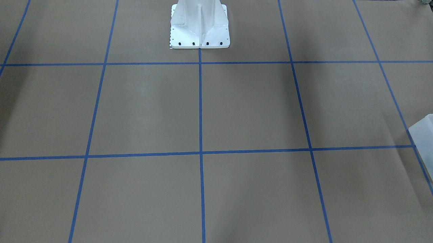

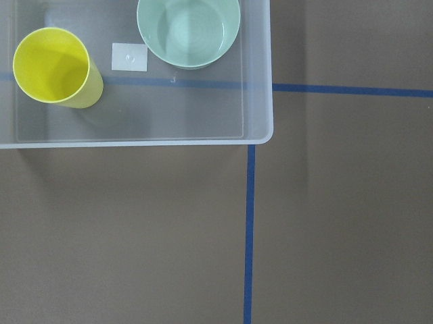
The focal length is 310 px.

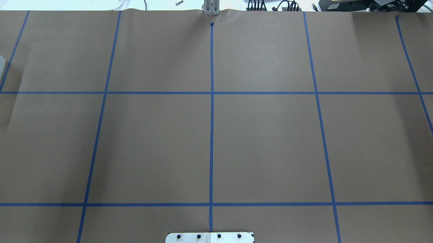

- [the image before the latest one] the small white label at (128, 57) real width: 4.5 cm
